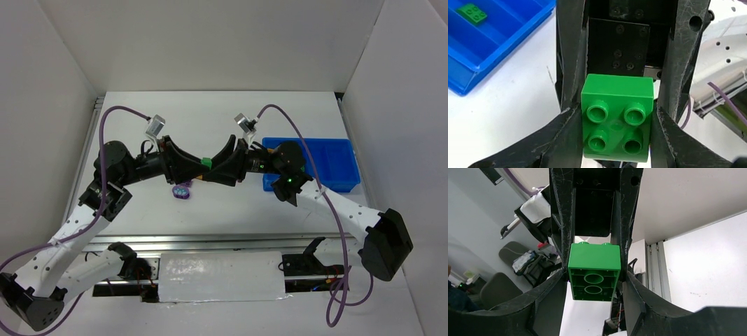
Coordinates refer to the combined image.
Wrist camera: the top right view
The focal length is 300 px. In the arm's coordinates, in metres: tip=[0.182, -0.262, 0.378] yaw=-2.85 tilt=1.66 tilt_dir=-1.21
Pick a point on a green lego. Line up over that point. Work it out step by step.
Green lego: at (616, 113)
Spot straight below the gripper: (615, 110)
Gap right in the picture ≈ -0.005 m
Gap up in the picture ≈ -0.011 m
Picture right, in the arm's axes = (cos(yaw), sin(yaw)) = (cos(-2.85), sin(-2.85)) = (-0.958, -0.287)
Picture up, in the arm's axes = (-sin(yaw), cos(yaw)) = (0.287, -0.958)
Move = gap right * picture right + gap up * picture up = -0.005 * (-0.958, -0.287) + (-0.011) * (0.287, -0.958) = (0.002, 0.012) m
Target = tip + move = (0.182, -0.262) + (0.002, 0.012) = (0.184, -0.250) m
Distance to move = sqrt(0.002^2 + 0.012^2) = 0.012 m
Already lined up (within 0.02 m)? 0.012 < 0.02, so yes
